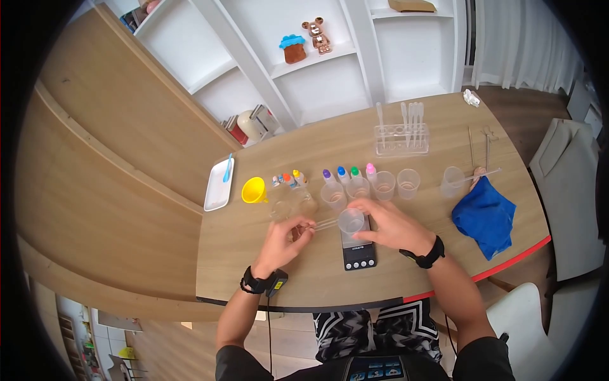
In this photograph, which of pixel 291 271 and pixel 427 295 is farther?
pixel 291 271

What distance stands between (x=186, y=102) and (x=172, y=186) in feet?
1.641

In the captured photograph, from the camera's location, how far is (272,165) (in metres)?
0.646

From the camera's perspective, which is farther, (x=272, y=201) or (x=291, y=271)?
(x=272, y=201)

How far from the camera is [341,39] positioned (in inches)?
41.31

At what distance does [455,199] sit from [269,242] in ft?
1.431

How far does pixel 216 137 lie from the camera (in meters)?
1.032

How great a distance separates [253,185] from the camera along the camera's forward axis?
17.31 inches

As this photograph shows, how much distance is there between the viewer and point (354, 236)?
373 mm

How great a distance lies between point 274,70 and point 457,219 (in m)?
1.444

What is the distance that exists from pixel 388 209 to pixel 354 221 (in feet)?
0.405

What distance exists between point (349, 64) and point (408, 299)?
1.498m

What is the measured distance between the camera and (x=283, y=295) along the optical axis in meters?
0.437

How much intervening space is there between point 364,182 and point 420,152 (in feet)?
0.620

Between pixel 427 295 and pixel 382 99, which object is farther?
pixel 382 99

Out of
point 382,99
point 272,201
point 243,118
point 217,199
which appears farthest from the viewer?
point 243,118

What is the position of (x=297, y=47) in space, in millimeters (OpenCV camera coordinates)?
(-107, -1013, 1065)

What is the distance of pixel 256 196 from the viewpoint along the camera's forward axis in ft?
1.429

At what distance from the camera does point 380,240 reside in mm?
331

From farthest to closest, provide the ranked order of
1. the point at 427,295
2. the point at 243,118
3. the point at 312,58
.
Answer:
the point at 243,118
the point at 312,58
the point at 427,295

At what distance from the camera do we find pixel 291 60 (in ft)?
3.743

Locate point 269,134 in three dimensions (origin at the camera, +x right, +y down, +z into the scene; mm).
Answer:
(-402, -545, 1694)

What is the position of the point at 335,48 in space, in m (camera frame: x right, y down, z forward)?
(0.160, -1.034, 1.096)
